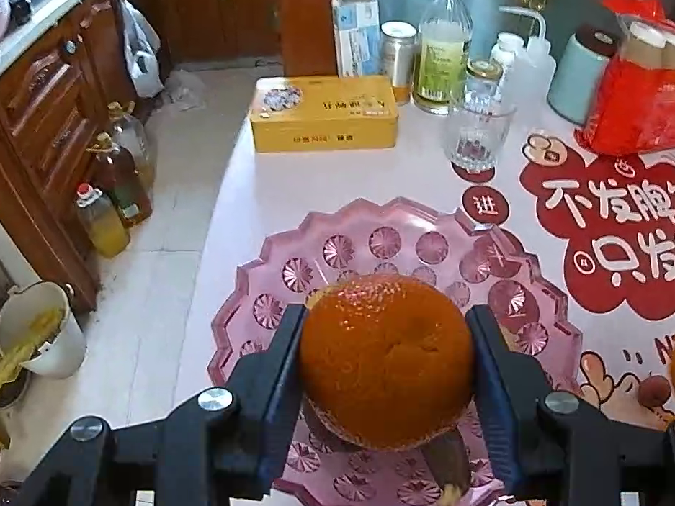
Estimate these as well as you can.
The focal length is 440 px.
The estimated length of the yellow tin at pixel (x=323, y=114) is eighteen centimetres.
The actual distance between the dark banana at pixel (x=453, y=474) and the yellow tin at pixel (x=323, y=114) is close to forty-two centimetres.
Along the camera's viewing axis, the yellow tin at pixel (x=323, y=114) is fifty-three centimetres out.
